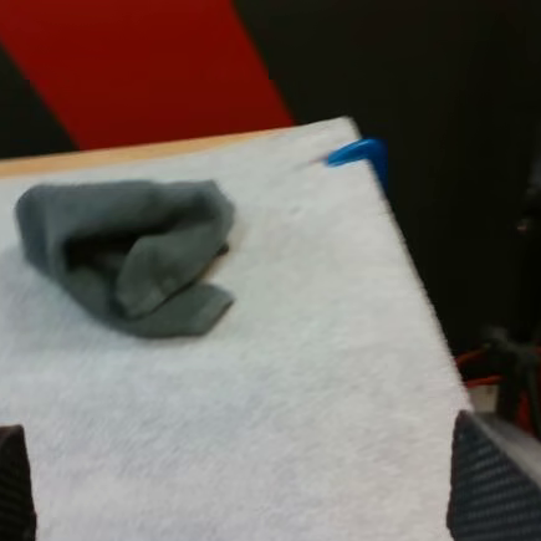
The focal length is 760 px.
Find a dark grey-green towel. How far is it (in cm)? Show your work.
Position in the image: (129, 245)
Edge pixels: (27, 258), (213, 258)
Size in pixels = 213 - 27 = 186 px
Actual size ~ 14.5 cm
Depth = focal length * actual size / size in pixels = 760 * 14.5 / 186 = 59.2 cm
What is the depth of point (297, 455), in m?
0.437
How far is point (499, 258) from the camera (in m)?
1.150
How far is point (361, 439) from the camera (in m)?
0.442
